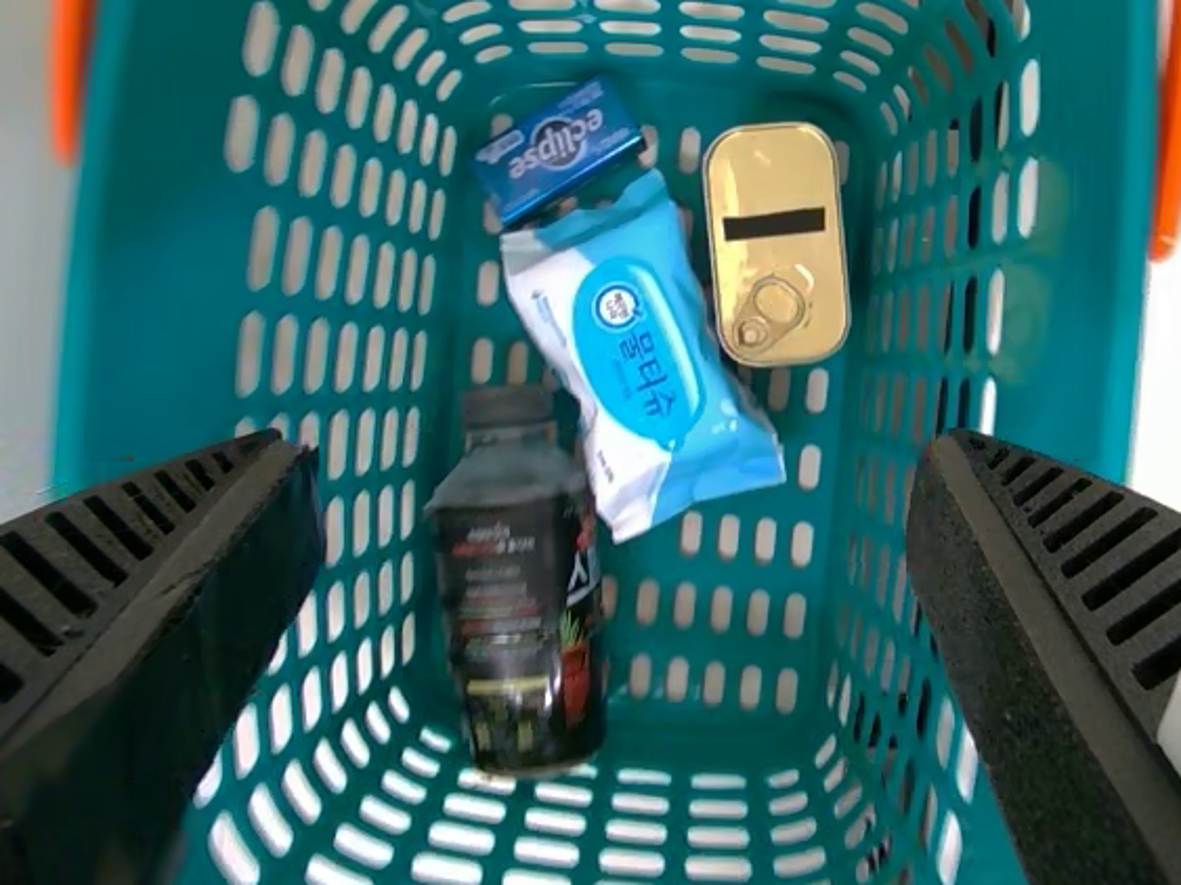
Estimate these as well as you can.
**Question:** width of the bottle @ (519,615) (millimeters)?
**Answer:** 65 mm

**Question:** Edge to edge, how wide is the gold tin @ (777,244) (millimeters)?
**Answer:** 56 mm

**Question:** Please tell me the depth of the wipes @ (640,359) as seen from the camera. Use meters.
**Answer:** 0.337 m

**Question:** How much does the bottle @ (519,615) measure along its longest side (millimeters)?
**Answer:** 160 mm

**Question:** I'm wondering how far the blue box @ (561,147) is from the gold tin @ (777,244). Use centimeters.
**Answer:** 10.9 cm

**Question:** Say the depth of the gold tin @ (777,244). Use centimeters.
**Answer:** 34.4 cm

